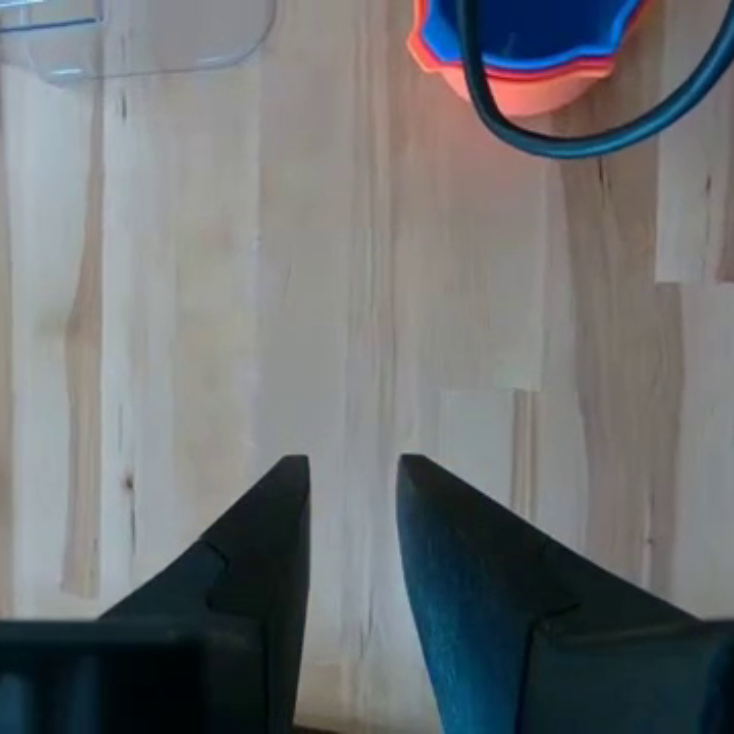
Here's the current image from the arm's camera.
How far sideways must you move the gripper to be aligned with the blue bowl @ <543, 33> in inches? It's 3.0 inches right.
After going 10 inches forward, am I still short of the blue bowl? No
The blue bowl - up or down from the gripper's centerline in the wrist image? Up, in the image.
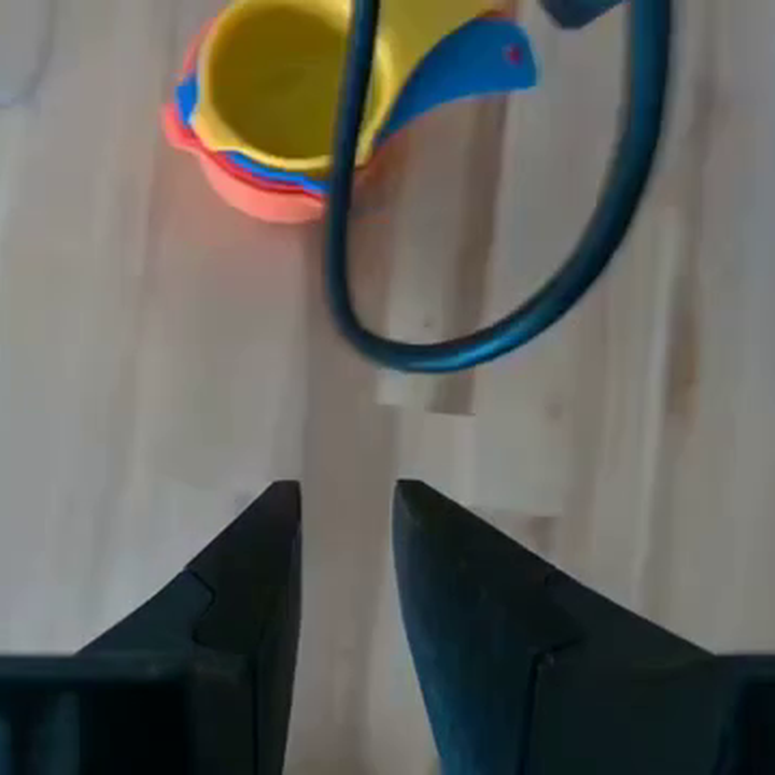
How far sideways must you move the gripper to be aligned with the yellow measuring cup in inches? It's 0.8 inches left.
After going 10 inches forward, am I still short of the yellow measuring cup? No
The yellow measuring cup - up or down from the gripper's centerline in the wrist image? Up, in the image.
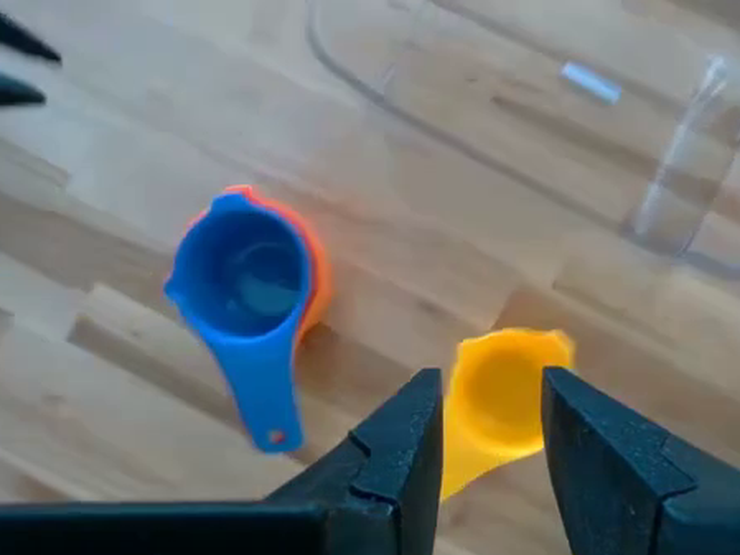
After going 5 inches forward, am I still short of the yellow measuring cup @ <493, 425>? Yes
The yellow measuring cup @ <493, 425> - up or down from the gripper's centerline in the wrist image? Down, in the image.
